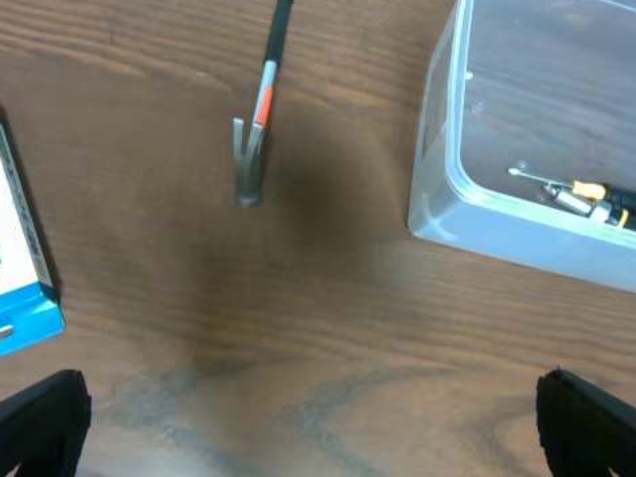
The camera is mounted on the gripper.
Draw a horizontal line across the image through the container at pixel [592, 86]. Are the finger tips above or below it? The finger tips appear below the container at pixel [592, 86] in the image.
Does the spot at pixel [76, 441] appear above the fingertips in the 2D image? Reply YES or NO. NO.
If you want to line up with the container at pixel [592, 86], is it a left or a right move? Right for the container at pixel [592, 86].
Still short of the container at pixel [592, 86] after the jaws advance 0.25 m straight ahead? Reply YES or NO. YES
